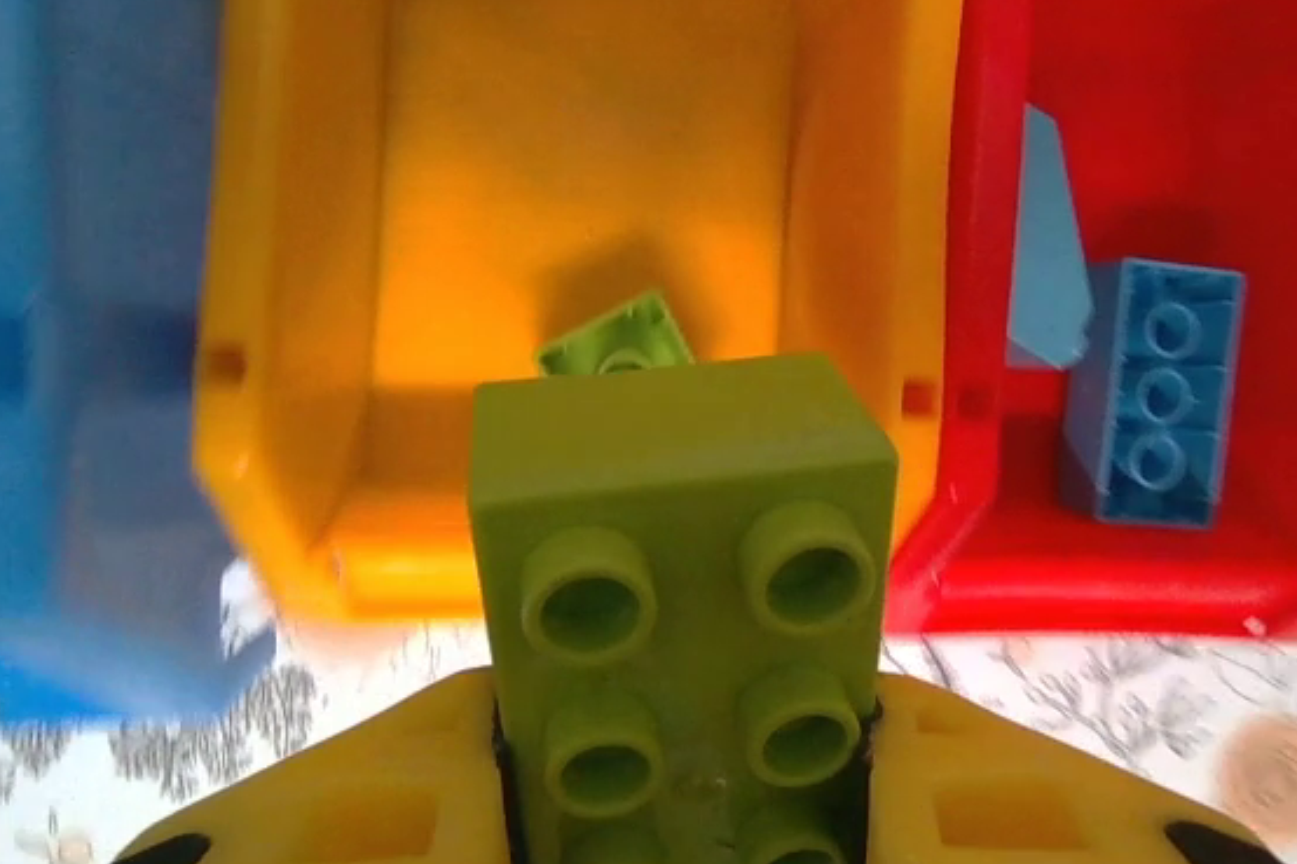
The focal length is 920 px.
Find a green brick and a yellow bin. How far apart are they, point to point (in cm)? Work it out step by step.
Green brick: at (684, 520), depth: about 6.6 cm
Yellow bin: at (549, 76), depth: about 21.9 cm
Difference in the image plane: about 9.1 cm
Depth difference = 21.9 - 6.6 = 15.3 cm
Straight-line distance = sqrt(difference in the image plane^2 + depth difference^2) = sqrt(9.1^2 + 15.3^2) = 17.8 cm
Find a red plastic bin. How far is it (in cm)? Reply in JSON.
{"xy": [1218, 66], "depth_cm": 24.1}
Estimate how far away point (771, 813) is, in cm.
7.8
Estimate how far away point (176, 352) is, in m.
0.15
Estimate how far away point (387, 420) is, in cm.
21.7
